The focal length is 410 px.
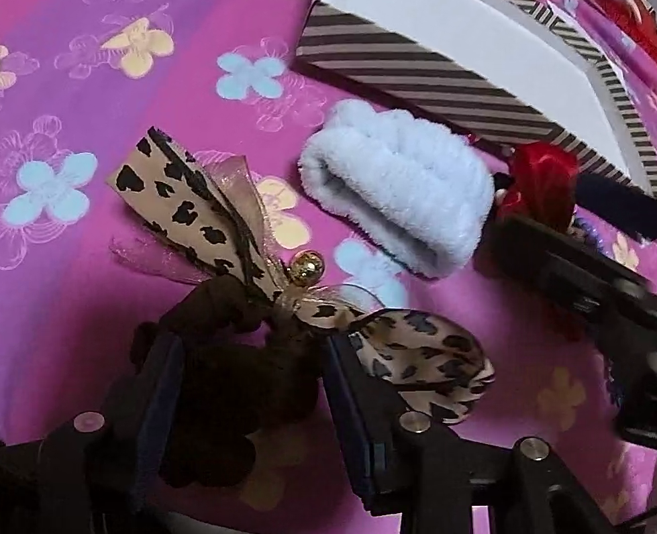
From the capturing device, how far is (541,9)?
0.32m

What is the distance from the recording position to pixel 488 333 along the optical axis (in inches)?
7.49

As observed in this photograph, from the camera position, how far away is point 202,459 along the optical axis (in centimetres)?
12.0

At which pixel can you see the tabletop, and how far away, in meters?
(40, 43), 0.152 meters

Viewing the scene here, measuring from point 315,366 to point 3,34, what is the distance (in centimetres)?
23.2

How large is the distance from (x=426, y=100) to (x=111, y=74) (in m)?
0.16

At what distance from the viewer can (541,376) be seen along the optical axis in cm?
19.6

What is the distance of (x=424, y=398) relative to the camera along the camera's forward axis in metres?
0.13

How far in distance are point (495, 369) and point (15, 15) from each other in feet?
1.05

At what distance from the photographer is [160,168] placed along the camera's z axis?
112 millimetres

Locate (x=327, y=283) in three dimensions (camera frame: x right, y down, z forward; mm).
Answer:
(0, 7, 167)

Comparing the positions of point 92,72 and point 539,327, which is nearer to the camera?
point 92,72

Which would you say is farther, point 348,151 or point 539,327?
point 539,327

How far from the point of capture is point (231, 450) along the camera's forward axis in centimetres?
12.5

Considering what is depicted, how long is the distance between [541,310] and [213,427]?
0.18 metres

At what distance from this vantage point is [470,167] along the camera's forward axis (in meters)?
0.16

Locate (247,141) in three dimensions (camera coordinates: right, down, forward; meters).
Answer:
(-0.035, -0.056, 0.176)

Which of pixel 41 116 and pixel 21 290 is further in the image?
pixel 41 116

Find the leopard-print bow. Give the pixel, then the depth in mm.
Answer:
(255, 271), 134 mm
